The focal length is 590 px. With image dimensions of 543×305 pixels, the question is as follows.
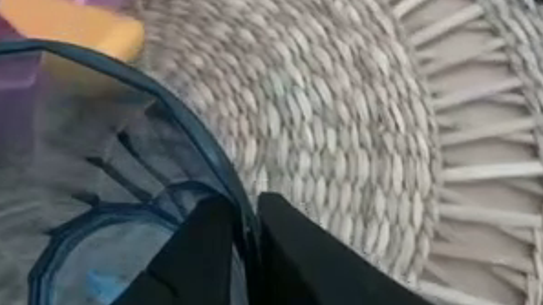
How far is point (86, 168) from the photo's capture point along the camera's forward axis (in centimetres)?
11.4

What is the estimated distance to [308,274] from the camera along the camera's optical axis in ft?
0.25

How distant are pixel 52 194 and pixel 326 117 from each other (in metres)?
0.14

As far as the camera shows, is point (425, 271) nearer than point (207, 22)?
Yes

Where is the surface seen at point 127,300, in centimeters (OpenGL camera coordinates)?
(-1.6, -1.7, -6.6)

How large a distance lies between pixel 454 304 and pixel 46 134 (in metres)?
0.15

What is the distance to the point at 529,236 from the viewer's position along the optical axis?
218 mm

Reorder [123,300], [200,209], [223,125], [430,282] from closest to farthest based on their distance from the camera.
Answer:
[123,300]
[200,209]
[430,282]
[223,125]

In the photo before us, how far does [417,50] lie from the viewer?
24.6 cm

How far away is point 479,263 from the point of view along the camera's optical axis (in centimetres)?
21.5

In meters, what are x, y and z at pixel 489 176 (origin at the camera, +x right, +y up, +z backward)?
(0.075, -0.008, -0.225)

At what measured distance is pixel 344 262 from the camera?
80mm

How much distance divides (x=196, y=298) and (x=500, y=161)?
0.604 ft

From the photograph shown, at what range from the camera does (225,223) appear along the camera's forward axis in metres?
0.09

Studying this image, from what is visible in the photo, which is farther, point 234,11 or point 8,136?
point 234,11

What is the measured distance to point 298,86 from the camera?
240 mm

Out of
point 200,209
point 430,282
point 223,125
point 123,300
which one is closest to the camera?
point 123,300

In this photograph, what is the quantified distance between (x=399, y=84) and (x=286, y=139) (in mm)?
49

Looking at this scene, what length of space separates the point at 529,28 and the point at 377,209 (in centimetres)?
9.5

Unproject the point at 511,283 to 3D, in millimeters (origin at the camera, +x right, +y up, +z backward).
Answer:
(77, -43, -213)

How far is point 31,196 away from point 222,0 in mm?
161

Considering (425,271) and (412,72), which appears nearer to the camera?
(425,271)

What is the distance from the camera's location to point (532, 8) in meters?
0.25
